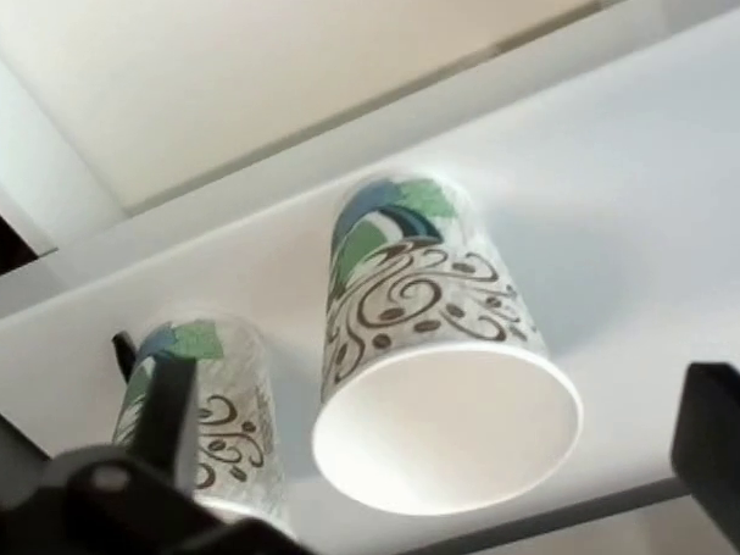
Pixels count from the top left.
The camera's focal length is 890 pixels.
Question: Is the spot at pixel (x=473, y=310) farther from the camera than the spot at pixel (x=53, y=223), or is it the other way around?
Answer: The spot at pixel (x=53, y=223).

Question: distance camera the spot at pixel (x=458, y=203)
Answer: 349 millimetres.

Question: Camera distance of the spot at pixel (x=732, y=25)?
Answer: 342 millimetres.

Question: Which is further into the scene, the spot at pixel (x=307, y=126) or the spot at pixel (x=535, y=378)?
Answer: The spot at pixel (x=307, y=126).

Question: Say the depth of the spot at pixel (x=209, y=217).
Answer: 386 millimetres.

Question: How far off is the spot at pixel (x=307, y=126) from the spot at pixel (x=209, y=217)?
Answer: 149 millimetres.

